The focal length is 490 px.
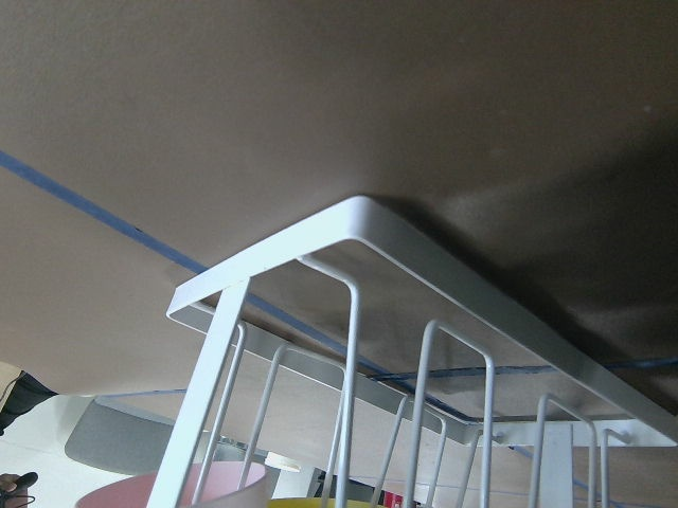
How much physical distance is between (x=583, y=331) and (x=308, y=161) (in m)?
0.129

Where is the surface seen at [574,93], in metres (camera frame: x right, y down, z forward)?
(0.048, -0.033, 0.100)

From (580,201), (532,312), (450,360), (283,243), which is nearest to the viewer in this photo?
(580,201)

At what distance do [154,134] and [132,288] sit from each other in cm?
12.6

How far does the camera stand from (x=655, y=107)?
99mm

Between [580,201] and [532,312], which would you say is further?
[532,312]

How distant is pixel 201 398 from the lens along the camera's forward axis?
162 mm

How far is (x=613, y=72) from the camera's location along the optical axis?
0.094 meters

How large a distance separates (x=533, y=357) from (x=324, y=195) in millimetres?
135

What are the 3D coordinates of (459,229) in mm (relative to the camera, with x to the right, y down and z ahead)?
(36, -8, 148)

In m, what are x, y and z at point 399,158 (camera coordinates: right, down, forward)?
(0.015, -0.025, 0.126)

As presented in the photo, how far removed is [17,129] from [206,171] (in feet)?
0.190

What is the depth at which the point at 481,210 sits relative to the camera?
0.138 meters

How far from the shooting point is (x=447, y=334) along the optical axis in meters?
0.221

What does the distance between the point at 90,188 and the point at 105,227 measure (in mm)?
26

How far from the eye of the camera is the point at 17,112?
0.140m

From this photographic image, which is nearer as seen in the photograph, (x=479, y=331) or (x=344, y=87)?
(x=344, y=87)

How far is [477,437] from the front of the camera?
336 millimetres

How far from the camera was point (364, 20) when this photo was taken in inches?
3.75

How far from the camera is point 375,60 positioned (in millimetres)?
103

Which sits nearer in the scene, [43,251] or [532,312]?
[532,312]

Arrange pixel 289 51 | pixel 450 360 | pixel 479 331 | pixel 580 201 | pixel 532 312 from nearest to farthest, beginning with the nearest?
pixel 289 51 → pixel 580 201 → pixel 532 312 → pixel 479 331 → pixel 450 360

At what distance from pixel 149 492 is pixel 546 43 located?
0.761ft
